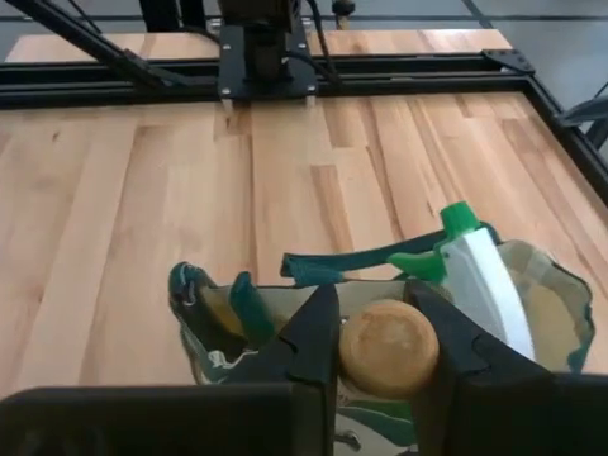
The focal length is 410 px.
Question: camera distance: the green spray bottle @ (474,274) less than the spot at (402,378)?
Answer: nope

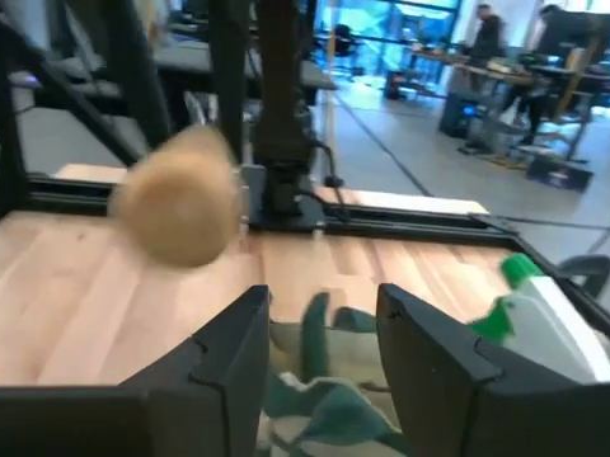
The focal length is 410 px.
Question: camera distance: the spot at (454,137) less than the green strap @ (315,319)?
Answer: nope

